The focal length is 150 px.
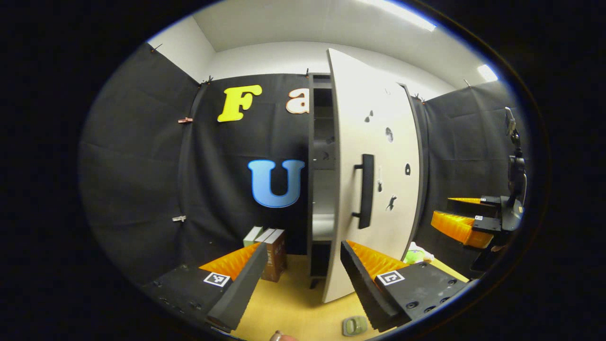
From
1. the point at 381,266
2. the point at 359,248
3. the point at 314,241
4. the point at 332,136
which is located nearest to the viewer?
the point at 381,266

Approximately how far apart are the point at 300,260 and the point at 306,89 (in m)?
1.23

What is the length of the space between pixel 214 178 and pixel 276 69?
1035mm

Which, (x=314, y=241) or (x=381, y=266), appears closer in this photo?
(x=381, y=266)

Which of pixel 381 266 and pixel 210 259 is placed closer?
pixel 381 266

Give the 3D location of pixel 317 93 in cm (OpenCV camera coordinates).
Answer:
(6.6, -35.4, 52.3)

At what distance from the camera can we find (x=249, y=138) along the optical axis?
2.841ft

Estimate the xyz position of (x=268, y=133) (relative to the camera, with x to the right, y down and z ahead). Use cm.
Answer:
(-20.3, -26.8, 88.5)

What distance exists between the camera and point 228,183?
2.780 ft

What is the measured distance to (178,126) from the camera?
0.71 meters

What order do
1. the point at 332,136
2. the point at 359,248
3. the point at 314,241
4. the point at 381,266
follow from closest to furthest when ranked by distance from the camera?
the point at 381,266 → the point at 359,248 → the point at 314,241 → the point at 332,136

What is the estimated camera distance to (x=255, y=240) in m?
0.51

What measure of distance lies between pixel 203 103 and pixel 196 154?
435 millimetres

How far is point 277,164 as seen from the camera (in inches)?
34.77

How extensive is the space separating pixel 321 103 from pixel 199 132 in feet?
2.60

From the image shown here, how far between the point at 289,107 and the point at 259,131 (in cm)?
26.0

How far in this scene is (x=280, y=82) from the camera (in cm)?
90.6

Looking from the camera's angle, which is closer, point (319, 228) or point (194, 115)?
point (319, 228)

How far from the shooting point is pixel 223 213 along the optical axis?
831mm

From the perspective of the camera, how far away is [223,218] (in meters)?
0.83

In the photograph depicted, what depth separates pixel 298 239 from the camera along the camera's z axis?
34.28 inches

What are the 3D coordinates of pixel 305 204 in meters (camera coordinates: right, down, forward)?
(0.025, 0.223, 0.883)

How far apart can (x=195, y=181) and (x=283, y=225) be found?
0.66 m
